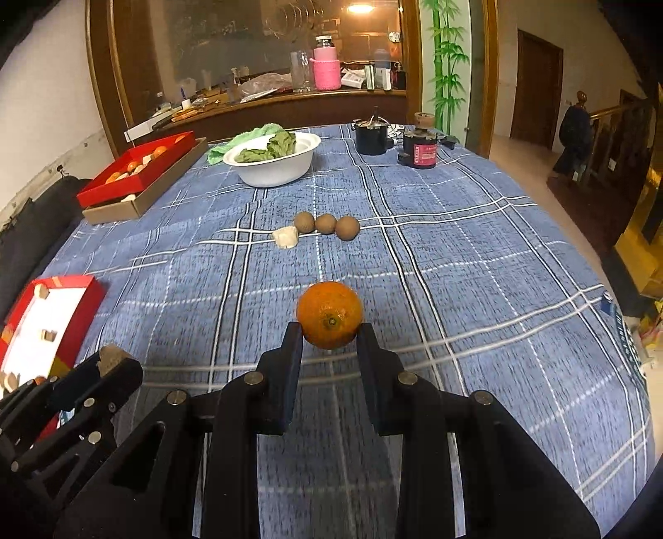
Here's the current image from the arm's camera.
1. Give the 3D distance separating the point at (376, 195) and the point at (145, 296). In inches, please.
I'd say 12 in.
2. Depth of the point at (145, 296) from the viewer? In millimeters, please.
That's 213 mm.
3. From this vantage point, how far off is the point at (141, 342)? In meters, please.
The camera is 0.18 m from the point at (141, 342).
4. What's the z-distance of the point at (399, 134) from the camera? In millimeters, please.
Approximately 459 mm.
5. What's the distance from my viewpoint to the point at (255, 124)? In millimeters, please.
I'd estimate 712 mm.
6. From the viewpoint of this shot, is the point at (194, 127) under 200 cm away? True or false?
true
